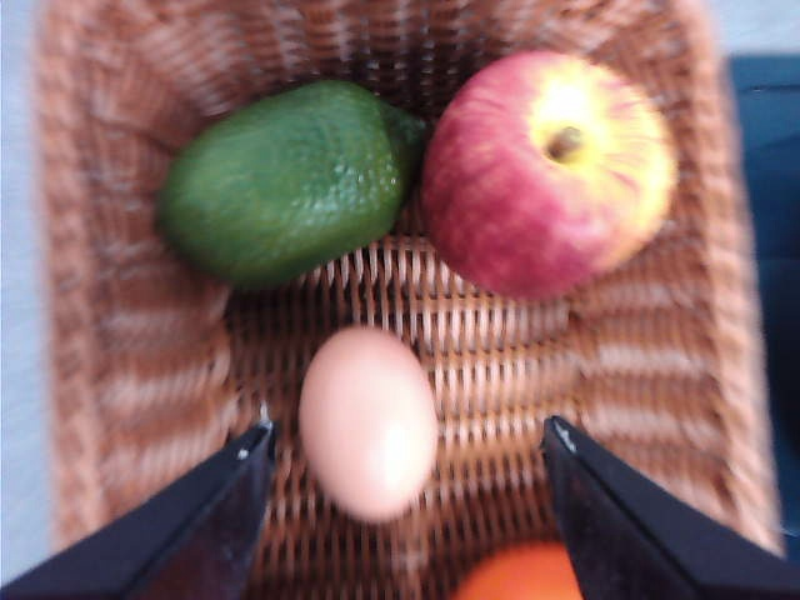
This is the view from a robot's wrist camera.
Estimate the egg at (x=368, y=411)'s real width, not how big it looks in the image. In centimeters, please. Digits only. 4.2
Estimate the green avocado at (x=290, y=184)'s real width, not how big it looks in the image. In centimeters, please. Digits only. 4.8
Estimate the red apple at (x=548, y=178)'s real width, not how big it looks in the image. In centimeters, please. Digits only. 6.9
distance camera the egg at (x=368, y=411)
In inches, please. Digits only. 6.6
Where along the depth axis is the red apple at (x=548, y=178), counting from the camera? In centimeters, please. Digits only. 14.4
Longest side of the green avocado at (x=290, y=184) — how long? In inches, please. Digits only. 3.3
